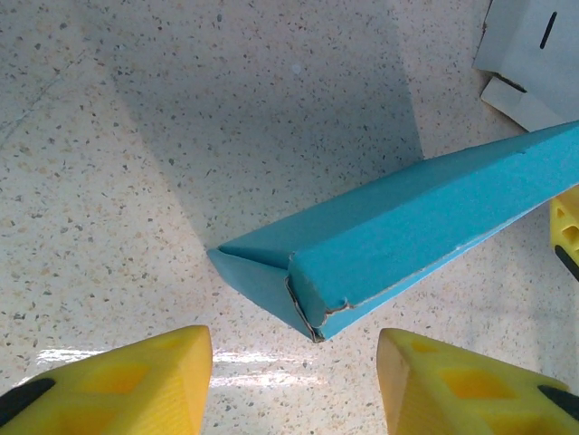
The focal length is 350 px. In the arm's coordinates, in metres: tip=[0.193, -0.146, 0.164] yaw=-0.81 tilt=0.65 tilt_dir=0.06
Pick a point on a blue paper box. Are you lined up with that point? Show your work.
Blue paper box: at (407, 227)
Where the gripper would land if it went straight down: (192, 271)
Gap right in the picture ≈ 0.048 m
Gap up in the picture ≈ 0.032 m
Picture right, in the arm's axes = (cos(yaw), sin(yaw)) = (cos(-0.81), sin(-0.81)) = (0.689, -0.724)
Picture up, in the arm's axes = (-sin(yaw), cos(yaw)) = (0.724, 0.689)
Move = gap right · picture right + gap up · picture up = 0.048 · (0.689, -0.724) + 0.032 · (0.724, 0.689) = (0.056, -0.013) m
Goal = tip + move = (0.193, -0.146) + (0.056, -0.013) = (0.249, -0.159) m
Length of the move = √(0.056² + (-0.013)²) = 0.057 m
Lined up (within 0.02 m)? 0.057 ≥ 0.02, so no
